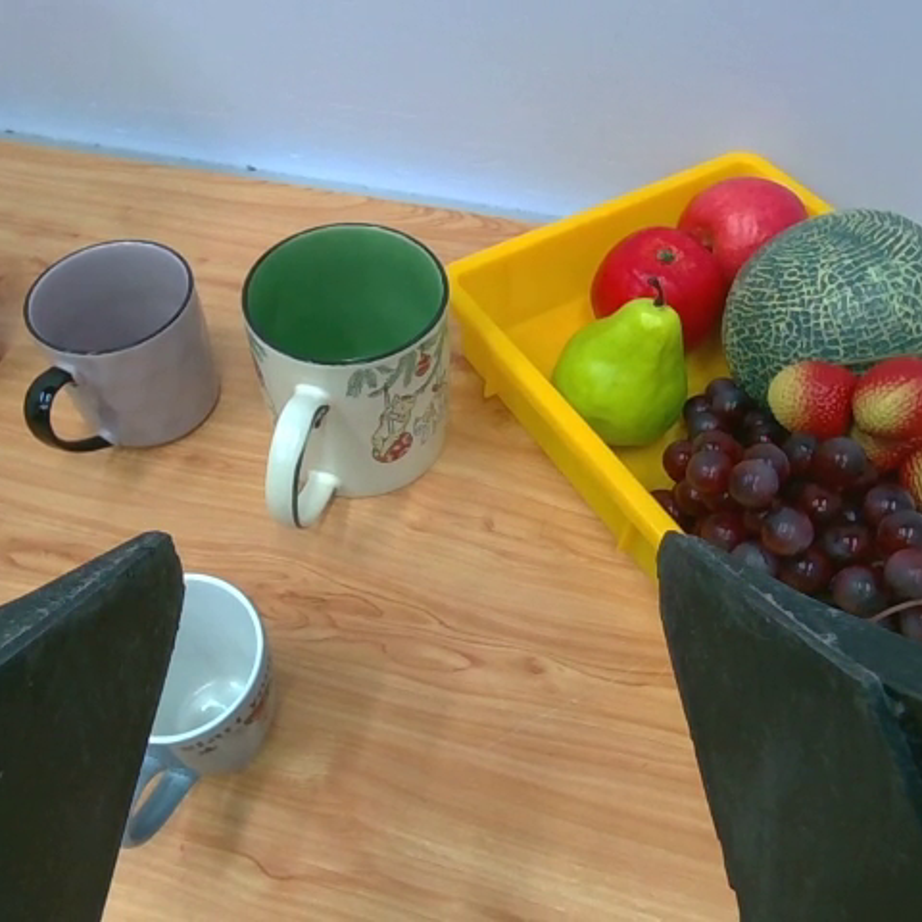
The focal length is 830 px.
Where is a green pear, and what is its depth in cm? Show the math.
Pixel: (623, 365)
Edge pixels: (591, 323), (677, 419)
Size in pixels = sqrt((677 - 591)^2 + (419 - 323)^2) = 129 px
Physical size ≈ 7.0 cm
Depth = focal length * physical size / size in pixels = 830 * 7.0 / 129 = 45.0 cm
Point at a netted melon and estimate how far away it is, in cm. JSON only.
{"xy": [849, 292], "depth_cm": 39.2}
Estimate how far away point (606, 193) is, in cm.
60.8
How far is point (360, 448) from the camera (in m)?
0.422
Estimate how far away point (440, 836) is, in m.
0.356
